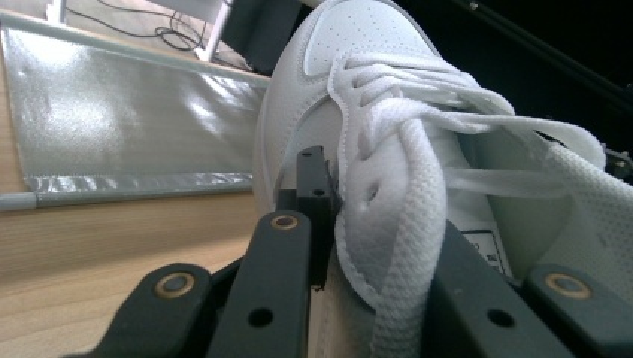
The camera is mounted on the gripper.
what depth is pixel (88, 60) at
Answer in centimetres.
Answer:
Roughly 36.2 centimetres.
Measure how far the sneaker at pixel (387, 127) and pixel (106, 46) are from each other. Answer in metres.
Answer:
Roughly 0.444 metres.
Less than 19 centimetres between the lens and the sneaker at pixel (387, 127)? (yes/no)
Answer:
Yes.
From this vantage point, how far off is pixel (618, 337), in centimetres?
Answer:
Roughly 4.9 centimetres.
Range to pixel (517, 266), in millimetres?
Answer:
Roughly 109 millimetres.
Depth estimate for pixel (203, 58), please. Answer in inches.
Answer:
Roughly 77.9 inches.
